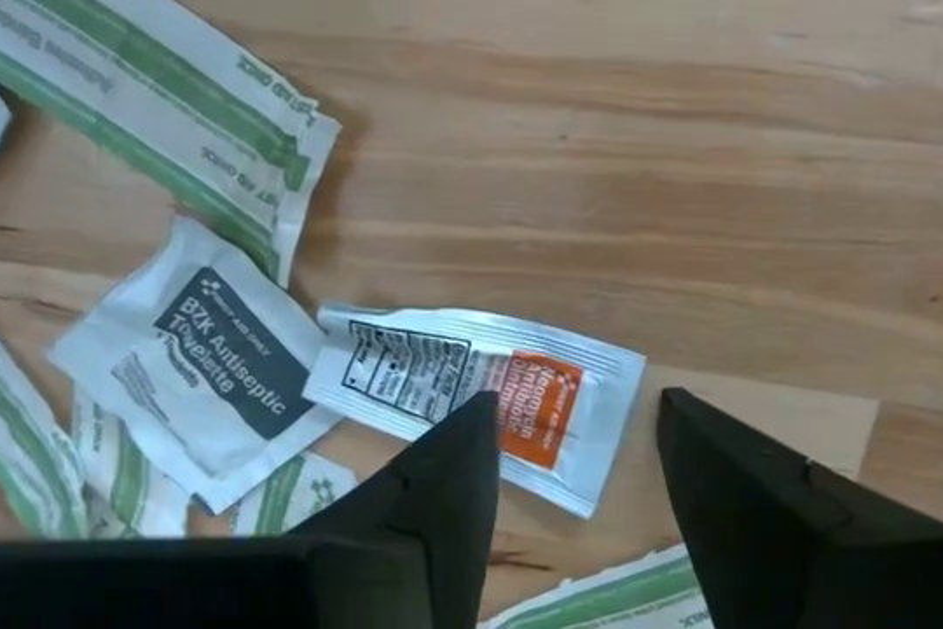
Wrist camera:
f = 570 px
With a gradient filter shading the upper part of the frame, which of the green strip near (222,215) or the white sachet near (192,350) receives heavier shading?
the green strip

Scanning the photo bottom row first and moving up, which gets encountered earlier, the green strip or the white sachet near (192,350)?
the white sachet

